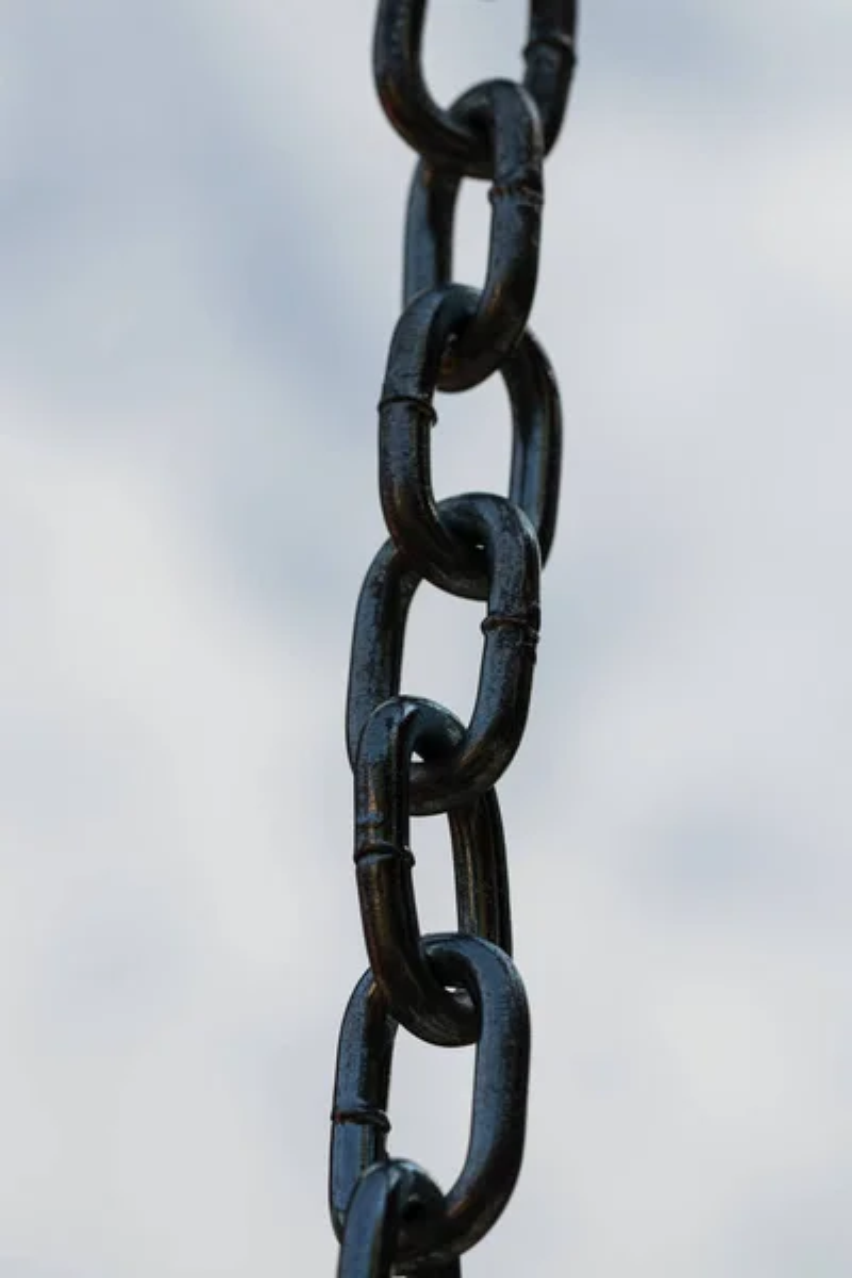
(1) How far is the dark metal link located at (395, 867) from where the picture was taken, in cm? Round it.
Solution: 52 centimeters
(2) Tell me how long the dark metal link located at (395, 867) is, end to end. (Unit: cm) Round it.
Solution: 5 centimeters
